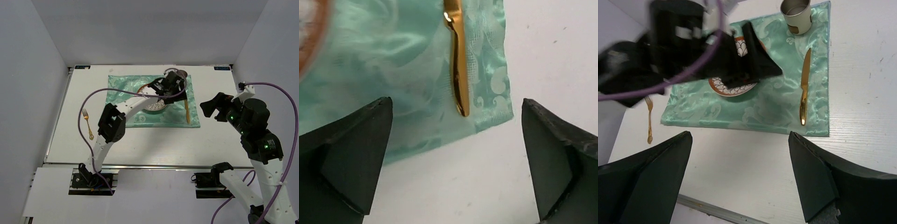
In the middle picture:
From the tips of the fingers, how far forward along the approach axis is the knife at (453, 23) (centimeters)? A rough figure will do. Reply in plain English.
Measured along the approach axis, the fingertips are short of the knife at (453, 23) by 12cm.
